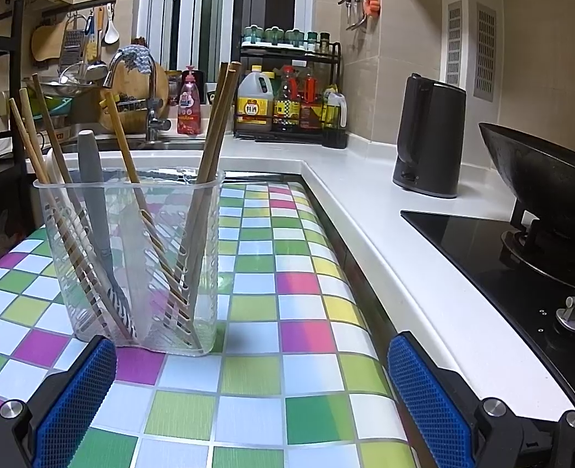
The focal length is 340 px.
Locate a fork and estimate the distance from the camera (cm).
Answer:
[98,216], 21.9 cm

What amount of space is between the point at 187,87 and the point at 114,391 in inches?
48.19

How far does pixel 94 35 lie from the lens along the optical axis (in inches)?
42.71

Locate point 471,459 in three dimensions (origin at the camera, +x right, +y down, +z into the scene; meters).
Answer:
(0.042, 0.048, 0.053)

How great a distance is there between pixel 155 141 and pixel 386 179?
0.85 m

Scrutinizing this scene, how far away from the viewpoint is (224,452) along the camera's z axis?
186 mm

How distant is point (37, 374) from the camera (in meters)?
0.21

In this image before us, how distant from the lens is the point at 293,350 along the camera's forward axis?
0.29m

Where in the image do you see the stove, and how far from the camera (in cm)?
[526,271], 35.6 cm

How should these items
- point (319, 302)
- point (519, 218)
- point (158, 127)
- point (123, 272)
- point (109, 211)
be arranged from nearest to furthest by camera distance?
point (109, 211) < point (123, 272) < point (319, 302) < point (519, 218) < point (158, 127)

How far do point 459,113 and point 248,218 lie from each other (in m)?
0.49

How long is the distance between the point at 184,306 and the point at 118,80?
1.08 metres

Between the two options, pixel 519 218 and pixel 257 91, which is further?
pixel 257 91

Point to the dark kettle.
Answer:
[430, 139]

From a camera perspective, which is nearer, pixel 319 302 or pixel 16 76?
pixel 319 302

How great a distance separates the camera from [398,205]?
0.57m

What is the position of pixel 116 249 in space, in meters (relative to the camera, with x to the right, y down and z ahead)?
(-0.129, 0.011, 0.232)

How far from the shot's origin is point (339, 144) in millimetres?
1152

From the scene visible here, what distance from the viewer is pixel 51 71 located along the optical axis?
1.11 m

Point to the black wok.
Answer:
(564, 188)

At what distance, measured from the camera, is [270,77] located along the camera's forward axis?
3.821ft
